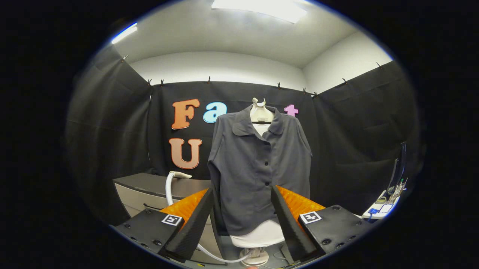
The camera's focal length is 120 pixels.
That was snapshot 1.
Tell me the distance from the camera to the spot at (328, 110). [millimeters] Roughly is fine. around 1184 millimeters
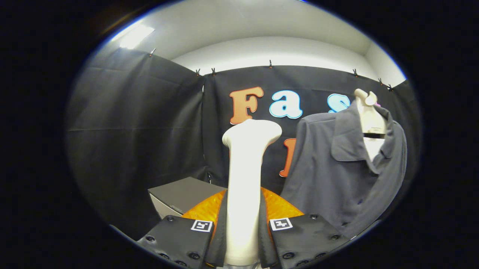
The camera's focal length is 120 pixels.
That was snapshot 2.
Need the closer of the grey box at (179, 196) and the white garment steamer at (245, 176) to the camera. the white garment steamer
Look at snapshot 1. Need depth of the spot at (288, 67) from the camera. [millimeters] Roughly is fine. around 2214 millimeters
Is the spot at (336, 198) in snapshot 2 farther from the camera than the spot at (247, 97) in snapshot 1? no
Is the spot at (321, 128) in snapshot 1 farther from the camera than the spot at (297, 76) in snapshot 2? yes
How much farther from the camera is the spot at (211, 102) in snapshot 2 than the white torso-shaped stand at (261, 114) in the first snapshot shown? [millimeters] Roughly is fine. 491 millimeters
